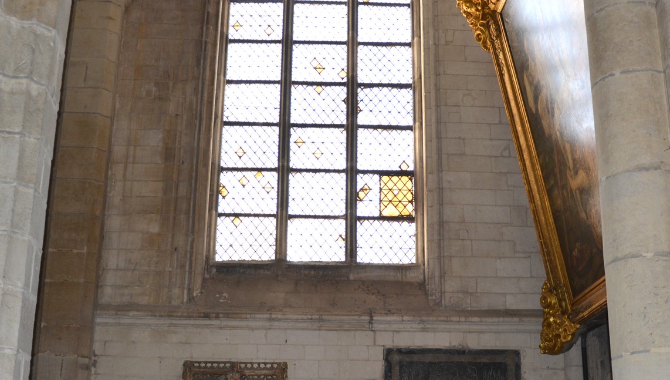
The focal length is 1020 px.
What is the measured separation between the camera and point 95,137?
864 cm

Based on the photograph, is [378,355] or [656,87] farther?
[378,355]

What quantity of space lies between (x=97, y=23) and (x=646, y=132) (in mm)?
6343

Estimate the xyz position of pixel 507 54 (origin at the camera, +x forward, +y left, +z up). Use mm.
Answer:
(7813, -1329, 1042)

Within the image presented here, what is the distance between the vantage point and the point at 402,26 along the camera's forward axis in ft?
33.1

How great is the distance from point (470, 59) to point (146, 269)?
11.7 ft

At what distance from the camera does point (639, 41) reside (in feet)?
12.7

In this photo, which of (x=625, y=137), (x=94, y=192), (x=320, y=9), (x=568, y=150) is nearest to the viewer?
(x=625, y=137)

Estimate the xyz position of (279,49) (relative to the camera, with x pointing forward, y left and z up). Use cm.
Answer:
(994, 54, 137)

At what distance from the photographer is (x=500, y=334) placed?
346 inches

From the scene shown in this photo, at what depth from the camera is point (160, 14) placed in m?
9.71

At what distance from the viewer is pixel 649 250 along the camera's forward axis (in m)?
3.62

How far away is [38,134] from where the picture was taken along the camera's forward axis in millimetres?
3856

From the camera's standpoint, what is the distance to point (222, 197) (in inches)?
369

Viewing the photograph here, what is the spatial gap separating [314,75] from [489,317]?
2.88 meters

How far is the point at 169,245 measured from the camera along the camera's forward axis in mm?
8928

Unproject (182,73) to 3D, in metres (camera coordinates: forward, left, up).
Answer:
(9.50, 1.42, 1.08)

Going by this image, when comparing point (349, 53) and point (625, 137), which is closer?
point (625, 137)

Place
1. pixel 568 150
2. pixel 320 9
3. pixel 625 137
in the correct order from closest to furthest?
pixel 625 137 < pixel 568 150 < pixel 320 9

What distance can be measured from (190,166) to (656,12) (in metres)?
5.86

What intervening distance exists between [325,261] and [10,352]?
5688mm

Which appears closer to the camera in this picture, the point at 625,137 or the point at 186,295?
the point at 625,137

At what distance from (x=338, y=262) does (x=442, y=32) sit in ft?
7.98
